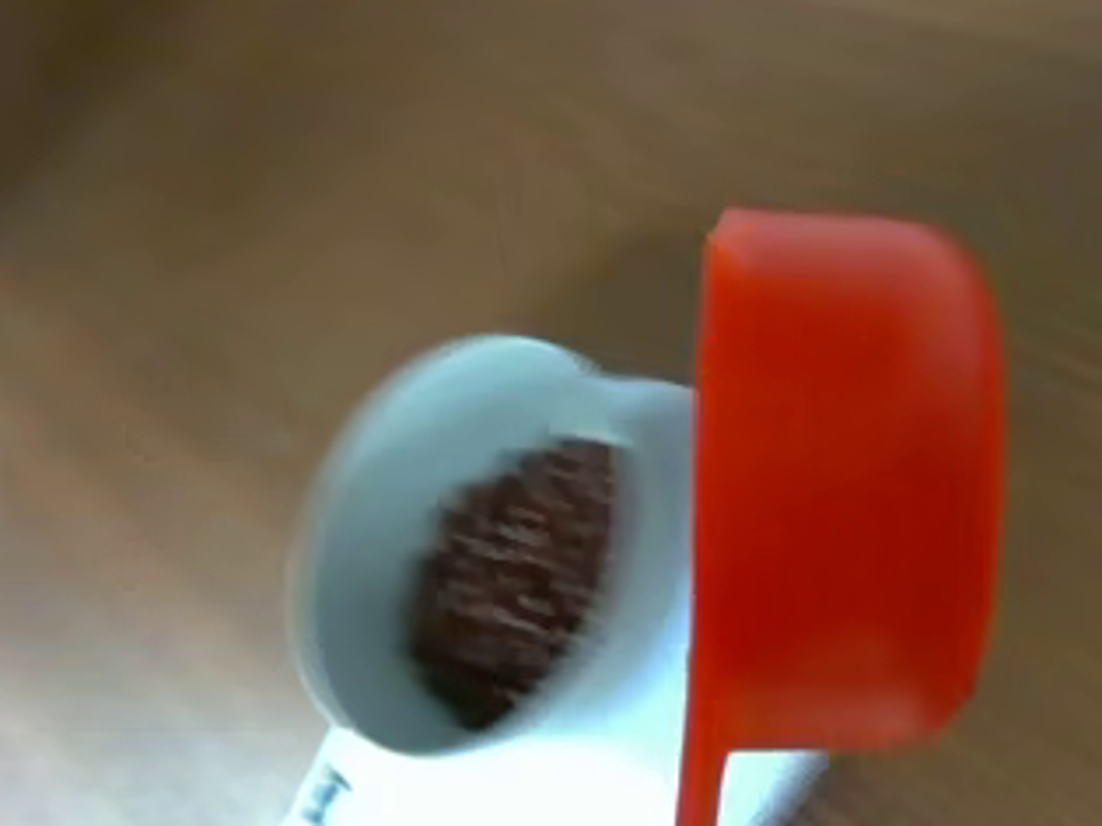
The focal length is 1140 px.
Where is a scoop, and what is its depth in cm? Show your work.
Location: (851, 351)
Endpoints: (693, 575), (990, 591)
Apparent size = √((990 - 693)² + (591 - 575)²) = 297 px
Actual size ≈ 3.0 cm
Depth = focal length × actual size / apparent size = 1140 × 3.0 / 297 = 11.5 cm
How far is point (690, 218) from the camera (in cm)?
41.4
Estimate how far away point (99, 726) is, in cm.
51.7
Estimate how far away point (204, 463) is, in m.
0.53
